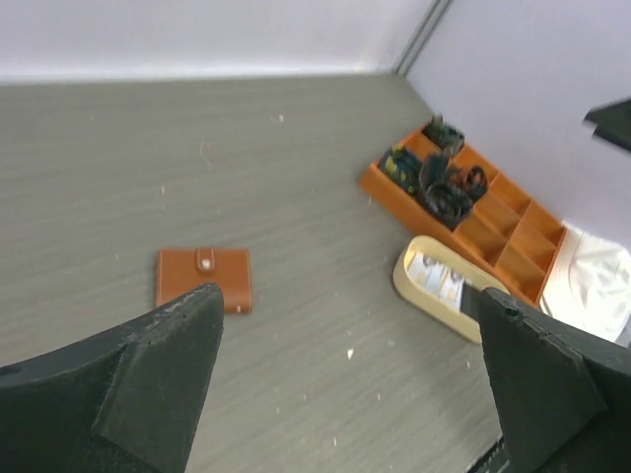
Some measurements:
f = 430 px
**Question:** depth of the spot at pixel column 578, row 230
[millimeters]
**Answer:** The depth is 784 mm.

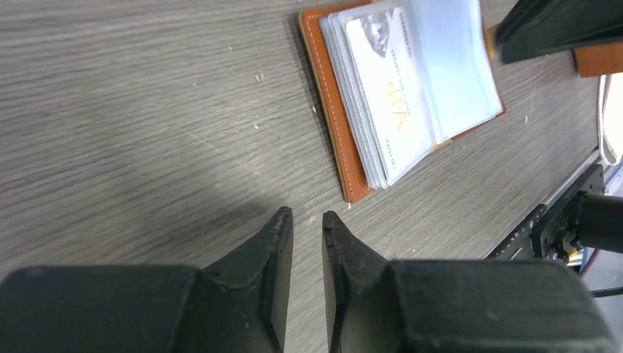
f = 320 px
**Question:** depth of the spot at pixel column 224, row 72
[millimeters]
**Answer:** The depth is 139 mm.

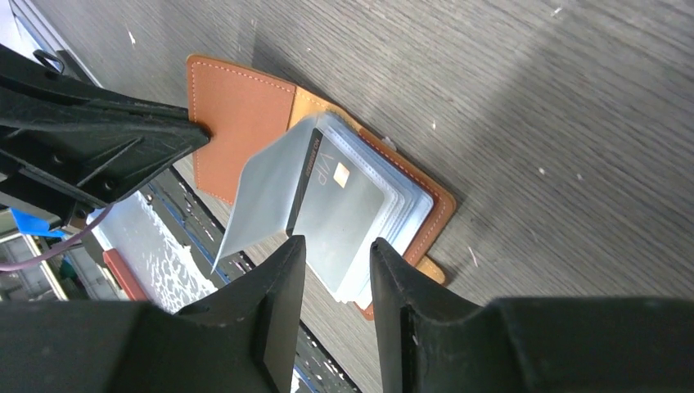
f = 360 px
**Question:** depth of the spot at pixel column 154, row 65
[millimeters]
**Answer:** The depth is 303 mm.

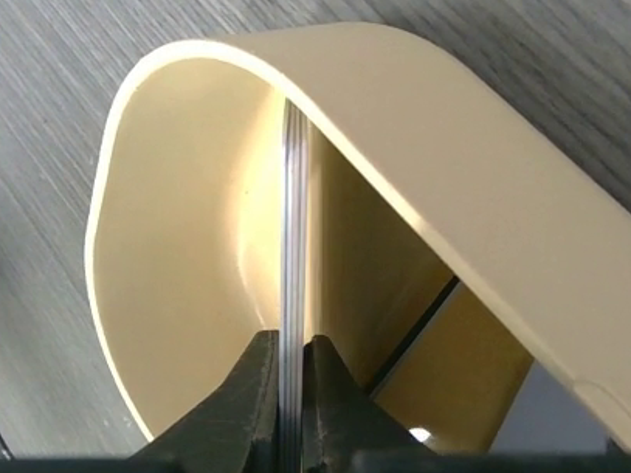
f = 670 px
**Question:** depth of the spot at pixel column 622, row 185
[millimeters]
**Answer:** The depth is 104 mm.

